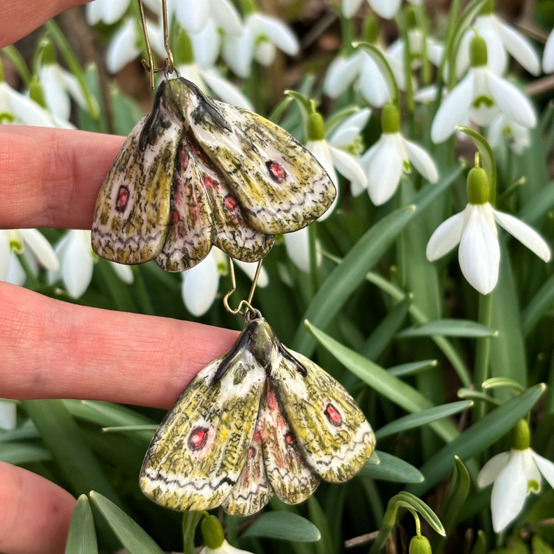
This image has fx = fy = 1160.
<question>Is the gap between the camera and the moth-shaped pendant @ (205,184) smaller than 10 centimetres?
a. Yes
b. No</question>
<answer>b. No</answer>
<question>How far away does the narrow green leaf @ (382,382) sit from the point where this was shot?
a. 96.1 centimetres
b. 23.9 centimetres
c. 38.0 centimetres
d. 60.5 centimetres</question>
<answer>b. 23.9 centimetres</answer>
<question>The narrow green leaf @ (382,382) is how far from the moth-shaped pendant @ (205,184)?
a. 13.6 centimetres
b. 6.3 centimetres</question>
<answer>b. 6.3 centimetres</answer>
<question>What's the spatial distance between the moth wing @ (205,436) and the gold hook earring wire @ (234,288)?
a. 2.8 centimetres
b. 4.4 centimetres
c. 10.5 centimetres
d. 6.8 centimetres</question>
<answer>a. 2.8 centimetres</answer>
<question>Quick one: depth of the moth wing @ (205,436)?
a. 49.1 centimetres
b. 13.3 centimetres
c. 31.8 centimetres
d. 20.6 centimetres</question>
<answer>d. 20.6 centimetres</answer>
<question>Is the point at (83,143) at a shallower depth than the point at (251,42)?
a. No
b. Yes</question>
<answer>b. Yes</answer>
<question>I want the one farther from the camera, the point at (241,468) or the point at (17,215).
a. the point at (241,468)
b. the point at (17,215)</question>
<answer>b. the point at (17,215)</answer>
